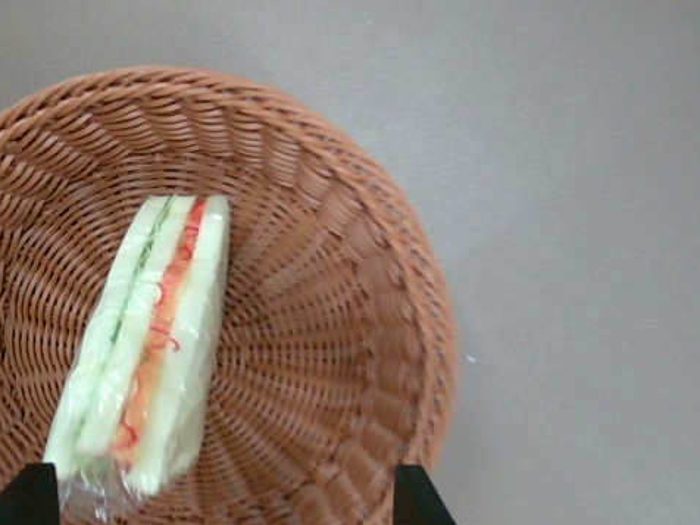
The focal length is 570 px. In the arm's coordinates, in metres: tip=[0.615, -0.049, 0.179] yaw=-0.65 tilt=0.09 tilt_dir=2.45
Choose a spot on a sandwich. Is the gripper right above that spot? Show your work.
Sandwich: pixel (144, 349)
Where the gripper would land: (275, 336)
Error right in the picture ≈ -0.050 m
Error up in the picture ≈ 0.012 m (measured parallel to the ground, though from here the point appears below the landing spot)
Picture right, in the arm's axes = (cos(yaw), sin(yaw)) = (cos(-0.65), sin(-0.65)) = (0.796, -0.605)
Picture up, in the arm's axes = (-sin(yaw), cos(yaw)) = (0.605, 0.796)
Move = error right × picture right + error up × picture up = -0.050 × (0.796, -0.605) + 0.012 × (0.605, 0.796) = (-0.033, 0.040) m
Target = tip + move = (0.615, -0.049) + (-0.033, 0.040) = (0.582, -0.009) m
Distance to move = √((-0.033)² + 0.040²) = 0.052 m
Lined up (within 0.02 m)? 0.052 ≥ 0.02, so no
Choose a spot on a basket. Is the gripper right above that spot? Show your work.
Basket: pixel (387, 238)
Where the gripper would land: (275, 336)
Error right in the picture ≈ 0.056 m
Error up in the picture ≈ 0.058 m
Picture right, in the arm's axes = (cos(yaw), sin(yaw)) = (cos(-0.65), sin(-0.65)) = (0.796, -0.605)
Picture up, in the arm's axes = (-sin(yaw), cos(yaw)) = (0.605, 0.796)
Move = error right × picture right + error up × picture up = 0.056 × (0.796, -0.605) + 0.058 × (0.605, 0.796) = (0.080, 0.012) m
Target = tip + move = (0.615, -0.049) + (0.080, 0.012) = (0.695, -0.037) m
Distance to move = √(0.080² + 0.012²) = 0.081 m
Lined up (within 0.02 m)? 0.081 ≥ 0.02, so no
